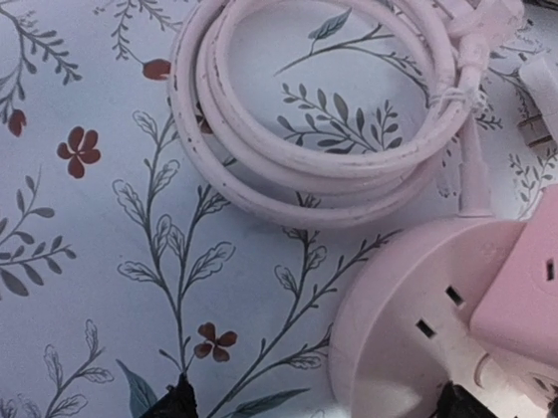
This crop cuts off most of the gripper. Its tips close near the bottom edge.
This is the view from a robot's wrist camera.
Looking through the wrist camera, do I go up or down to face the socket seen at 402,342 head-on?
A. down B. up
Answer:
B. up
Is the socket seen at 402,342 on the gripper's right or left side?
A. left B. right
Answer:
B. right
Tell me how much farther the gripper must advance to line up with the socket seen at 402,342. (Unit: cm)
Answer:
0.6 cm
